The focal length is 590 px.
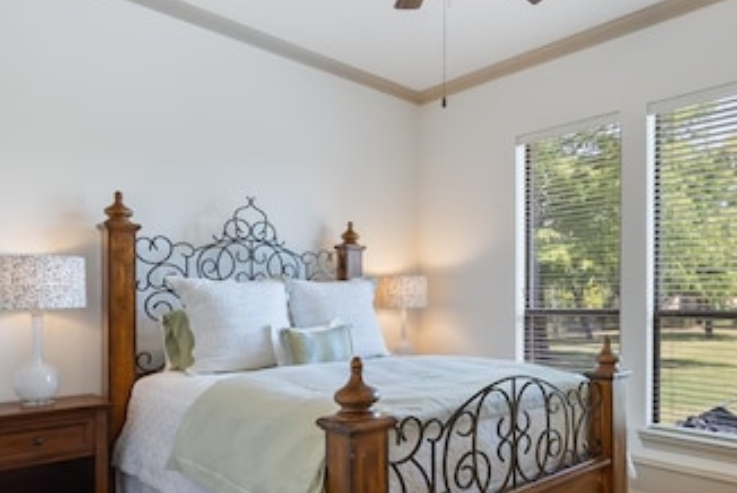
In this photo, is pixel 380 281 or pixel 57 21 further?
pixel 380 281

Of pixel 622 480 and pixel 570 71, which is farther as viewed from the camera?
pixel 570 71

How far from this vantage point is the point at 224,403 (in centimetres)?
245

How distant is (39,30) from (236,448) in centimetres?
246

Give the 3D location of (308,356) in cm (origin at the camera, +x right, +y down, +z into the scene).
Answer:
(-27, 57, 311)

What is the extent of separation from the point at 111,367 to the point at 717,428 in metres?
3.22

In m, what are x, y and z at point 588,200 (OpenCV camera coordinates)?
(1.46, -0.31, 3.73)

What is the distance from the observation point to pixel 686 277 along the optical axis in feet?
10.2

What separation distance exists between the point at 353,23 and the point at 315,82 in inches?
26.6

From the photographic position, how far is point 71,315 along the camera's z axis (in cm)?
345

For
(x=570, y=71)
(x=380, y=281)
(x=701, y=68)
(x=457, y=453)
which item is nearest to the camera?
(x=457, y=453)

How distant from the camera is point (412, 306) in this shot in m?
4.51

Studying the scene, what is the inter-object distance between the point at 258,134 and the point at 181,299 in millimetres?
1320

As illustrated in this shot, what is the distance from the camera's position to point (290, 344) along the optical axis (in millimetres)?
3165

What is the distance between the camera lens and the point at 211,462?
7.67 ft

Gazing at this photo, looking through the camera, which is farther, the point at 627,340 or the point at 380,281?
the point at 380,281

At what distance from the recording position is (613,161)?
3.58m

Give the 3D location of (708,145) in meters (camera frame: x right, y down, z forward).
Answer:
(1.91, -0.58, 3.06)

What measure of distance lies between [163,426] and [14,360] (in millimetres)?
919

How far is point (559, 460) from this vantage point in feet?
7.85

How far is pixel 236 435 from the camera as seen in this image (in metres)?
2.25

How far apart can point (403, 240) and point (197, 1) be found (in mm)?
2075

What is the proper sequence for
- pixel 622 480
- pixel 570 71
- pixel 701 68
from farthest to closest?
pixel 570 71 > pixel 701 68 > pixel 622 480
